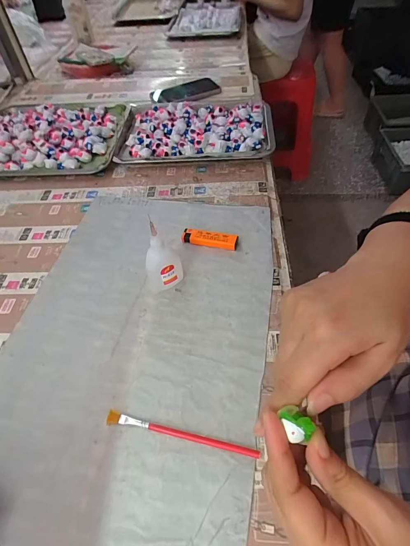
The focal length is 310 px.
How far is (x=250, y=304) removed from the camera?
387 millimetres

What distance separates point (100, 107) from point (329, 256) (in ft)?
3.485

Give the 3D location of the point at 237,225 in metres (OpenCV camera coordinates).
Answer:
(0.049, -0.072, 0.474)

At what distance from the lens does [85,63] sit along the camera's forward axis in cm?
86.3

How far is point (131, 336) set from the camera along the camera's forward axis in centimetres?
37.3

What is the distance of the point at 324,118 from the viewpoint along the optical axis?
6.146 feet

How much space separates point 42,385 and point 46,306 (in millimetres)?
108

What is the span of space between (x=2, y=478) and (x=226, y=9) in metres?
1.509

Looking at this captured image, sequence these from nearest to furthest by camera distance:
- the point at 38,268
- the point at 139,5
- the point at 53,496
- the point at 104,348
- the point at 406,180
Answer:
the point at 53,496
the point at 104,348
the point at 38,268
the point at 139,5
the point at 406,180

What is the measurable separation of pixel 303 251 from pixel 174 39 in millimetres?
930

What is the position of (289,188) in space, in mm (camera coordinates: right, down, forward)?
(425, -427, 1579)

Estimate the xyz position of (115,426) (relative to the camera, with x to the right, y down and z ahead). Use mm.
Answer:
(-89, 152, 311)

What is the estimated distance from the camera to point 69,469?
29.2 centimetres

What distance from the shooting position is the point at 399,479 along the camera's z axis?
1.064ft

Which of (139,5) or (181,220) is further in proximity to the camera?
(139,5)

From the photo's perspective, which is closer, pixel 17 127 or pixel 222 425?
pixel 222 425

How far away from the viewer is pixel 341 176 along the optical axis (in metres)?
1.629

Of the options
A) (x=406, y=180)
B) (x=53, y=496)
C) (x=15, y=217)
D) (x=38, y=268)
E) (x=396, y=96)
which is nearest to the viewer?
(x=53, y=496)

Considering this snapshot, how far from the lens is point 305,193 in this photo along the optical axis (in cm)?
156.2

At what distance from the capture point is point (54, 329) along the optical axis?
1.273 feet

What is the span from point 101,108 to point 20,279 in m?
0.449

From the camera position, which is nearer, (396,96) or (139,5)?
(139,5)

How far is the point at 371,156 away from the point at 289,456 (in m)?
1.900
